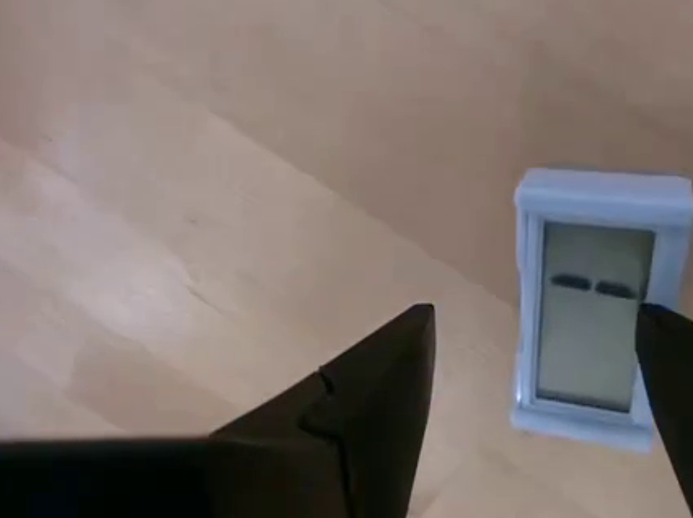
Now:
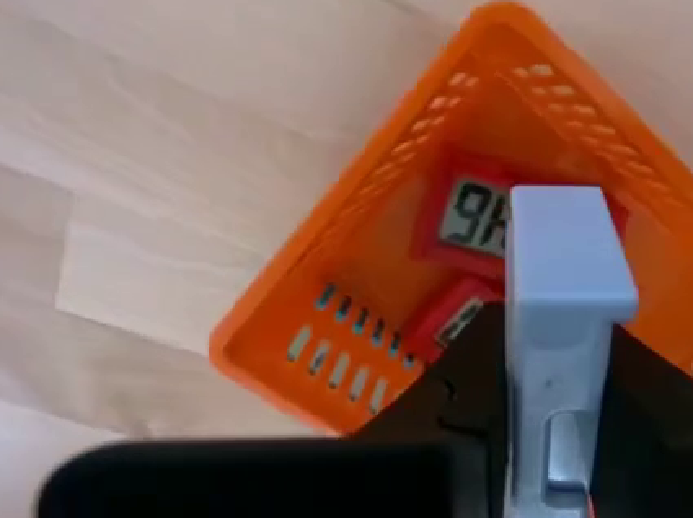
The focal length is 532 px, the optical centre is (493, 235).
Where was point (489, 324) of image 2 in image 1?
on the gripper
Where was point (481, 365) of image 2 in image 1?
on the gripper
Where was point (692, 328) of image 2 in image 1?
out of view
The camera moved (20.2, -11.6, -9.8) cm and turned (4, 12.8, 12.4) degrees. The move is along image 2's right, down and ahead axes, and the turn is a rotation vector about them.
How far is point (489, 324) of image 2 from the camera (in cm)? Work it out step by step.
Match in image 1: it moves with the camera, so can't triangulate
Estimated depth ~ 9.3 cm
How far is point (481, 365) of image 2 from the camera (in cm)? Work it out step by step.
Match in image 1: it moves with the camera, so can't triangulate
Estimated depth ~ 7.6 cm
